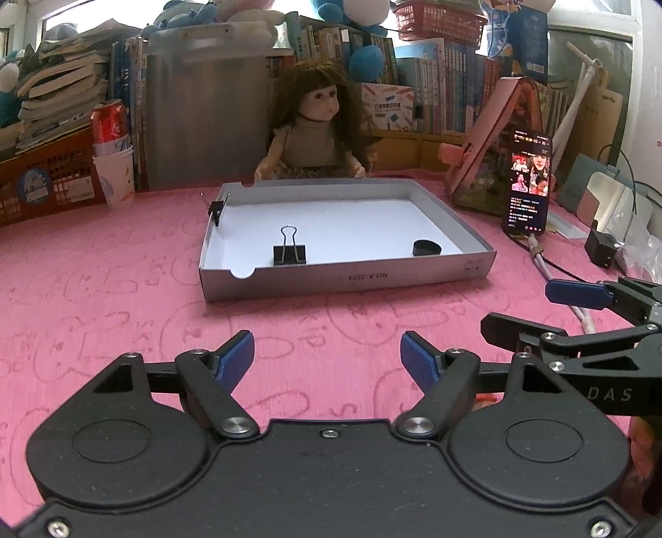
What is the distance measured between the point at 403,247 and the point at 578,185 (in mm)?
560

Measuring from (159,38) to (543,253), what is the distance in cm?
74.4

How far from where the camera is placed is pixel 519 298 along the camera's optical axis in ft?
0.960

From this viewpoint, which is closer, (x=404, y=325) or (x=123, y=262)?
(x=404, y=325)

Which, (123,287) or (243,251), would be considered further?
(243,251)

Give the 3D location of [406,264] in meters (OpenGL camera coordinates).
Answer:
(0.071, -0.003, -0.282)

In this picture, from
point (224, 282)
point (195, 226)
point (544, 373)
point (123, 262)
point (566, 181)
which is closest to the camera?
point (544, 373)

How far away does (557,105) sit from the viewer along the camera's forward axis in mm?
577

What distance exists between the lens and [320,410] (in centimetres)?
18.3

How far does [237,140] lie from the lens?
51.8cm

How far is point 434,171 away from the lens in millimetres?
627

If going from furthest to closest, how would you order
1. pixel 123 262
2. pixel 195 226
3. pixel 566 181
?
pixel 566 181
pixel 195 226
pixel 123 262

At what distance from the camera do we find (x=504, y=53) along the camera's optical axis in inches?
22.15

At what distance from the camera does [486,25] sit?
0.578m

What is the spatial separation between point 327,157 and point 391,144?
0.575ft

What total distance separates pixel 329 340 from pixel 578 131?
83.2 cm

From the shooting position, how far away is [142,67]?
1.293ft

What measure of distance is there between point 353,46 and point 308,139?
0.259m

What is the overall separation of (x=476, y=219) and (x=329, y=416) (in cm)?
40.7

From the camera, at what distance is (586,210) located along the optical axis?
1.695 feet

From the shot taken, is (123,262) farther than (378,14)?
No

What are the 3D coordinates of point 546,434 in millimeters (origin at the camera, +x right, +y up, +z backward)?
(47, -38, -47)

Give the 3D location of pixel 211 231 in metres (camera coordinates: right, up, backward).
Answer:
(-0.130, 0.032, -0.320)
